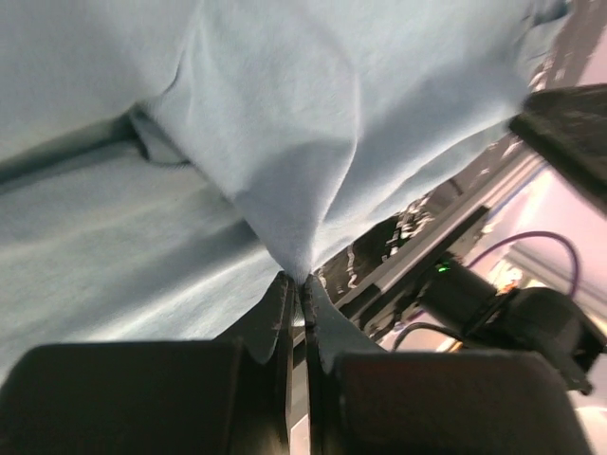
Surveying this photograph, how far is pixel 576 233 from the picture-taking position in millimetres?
577

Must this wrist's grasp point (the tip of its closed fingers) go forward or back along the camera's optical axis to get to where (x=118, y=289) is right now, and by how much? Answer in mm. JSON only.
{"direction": "back", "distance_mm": 19}

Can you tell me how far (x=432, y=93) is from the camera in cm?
18.3

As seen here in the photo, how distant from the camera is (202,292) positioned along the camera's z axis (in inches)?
6.38

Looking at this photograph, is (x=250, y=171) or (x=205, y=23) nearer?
(x=205, y=23)

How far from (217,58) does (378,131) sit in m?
0.095

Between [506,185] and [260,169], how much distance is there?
392mm

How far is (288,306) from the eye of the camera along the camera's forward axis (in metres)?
0.101

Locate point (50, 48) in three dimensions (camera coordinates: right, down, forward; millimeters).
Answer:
(-53, -38, 76)

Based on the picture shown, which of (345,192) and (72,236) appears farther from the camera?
(345,192)

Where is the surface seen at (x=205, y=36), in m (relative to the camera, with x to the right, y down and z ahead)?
(-0.026, -0.050, 0.094)

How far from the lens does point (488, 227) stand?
0.459 metres

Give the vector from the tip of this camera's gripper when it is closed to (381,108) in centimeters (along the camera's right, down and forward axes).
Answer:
(3.8, -7.6, 2.3)

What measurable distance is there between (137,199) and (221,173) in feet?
0.086

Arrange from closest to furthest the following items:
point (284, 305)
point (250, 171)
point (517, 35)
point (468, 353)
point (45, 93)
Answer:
point (468, 353) → point (45, 93) → point (284, 305) → point (250, 171) → point (517, 35)

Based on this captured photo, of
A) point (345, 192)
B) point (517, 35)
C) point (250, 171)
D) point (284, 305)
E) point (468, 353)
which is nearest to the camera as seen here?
point (468, 353)

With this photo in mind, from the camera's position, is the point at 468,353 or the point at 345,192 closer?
the point at 468,353

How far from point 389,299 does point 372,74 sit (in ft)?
0.766

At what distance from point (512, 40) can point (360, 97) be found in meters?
0.122

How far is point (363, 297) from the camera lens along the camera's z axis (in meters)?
0.330

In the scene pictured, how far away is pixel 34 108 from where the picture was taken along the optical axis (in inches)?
3.16

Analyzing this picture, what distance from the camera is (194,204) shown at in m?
0.131

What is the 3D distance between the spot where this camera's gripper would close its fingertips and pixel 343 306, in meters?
0.180

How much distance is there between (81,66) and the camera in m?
0.080

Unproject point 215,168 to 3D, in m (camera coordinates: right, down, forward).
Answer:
(-0.028, -0.020, 0.116)

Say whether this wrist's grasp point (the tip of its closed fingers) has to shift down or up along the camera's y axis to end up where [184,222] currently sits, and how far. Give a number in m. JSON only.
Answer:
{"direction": "up", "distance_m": 0.022}
